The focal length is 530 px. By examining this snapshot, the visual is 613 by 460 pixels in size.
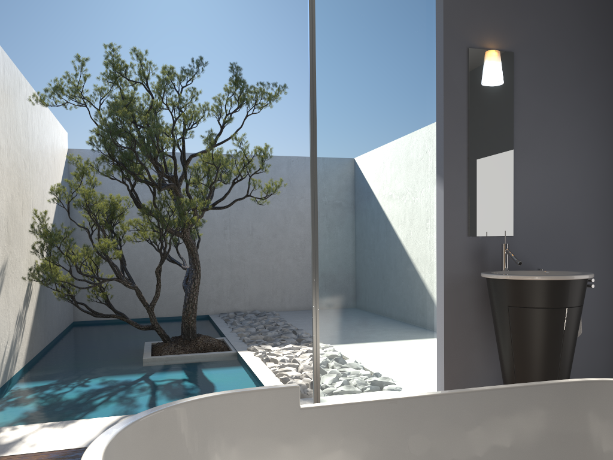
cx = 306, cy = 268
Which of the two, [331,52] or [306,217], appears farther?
[306,217]

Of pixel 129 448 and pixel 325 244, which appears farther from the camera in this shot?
pixel 325 244

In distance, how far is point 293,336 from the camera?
6704mm

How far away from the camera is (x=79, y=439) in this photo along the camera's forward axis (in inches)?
127

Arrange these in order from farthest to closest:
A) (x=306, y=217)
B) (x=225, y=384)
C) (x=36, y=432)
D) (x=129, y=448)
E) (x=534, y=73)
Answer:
1. (x=306, y=217)
2. (x=225, y=384)
3. (x=534, y=73)
4. (x=36, y=432)
5. (x=129, y=448)

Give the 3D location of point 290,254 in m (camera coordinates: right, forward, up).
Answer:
(-0.29, 9.45, 0.24)

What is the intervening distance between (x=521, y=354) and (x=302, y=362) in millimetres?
2568

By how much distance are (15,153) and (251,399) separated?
4.68m

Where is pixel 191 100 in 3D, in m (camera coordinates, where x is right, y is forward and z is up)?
(-1.16, 5.36, 1.70)

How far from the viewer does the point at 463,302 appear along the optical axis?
3.64 meters

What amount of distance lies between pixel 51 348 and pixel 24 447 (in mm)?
3633

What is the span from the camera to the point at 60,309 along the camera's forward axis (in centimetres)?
740

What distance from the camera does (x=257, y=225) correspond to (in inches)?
365

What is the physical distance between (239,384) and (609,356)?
2.97 m

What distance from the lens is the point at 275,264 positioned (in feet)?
30.8

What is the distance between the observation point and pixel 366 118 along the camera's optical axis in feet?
11.6

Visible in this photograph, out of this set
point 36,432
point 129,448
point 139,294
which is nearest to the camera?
point 129,448

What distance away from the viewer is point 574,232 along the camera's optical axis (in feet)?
12.7

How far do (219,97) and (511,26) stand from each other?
310cm

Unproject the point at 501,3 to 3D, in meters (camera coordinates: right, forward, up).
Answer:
(1.34, 3.64, 1.82)

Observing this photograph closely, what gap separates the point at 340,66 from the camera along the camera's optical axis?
346 cm

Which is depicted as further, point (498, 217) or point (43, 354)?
point (43, 354)

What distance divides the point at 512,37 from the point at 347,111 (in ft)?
4.28
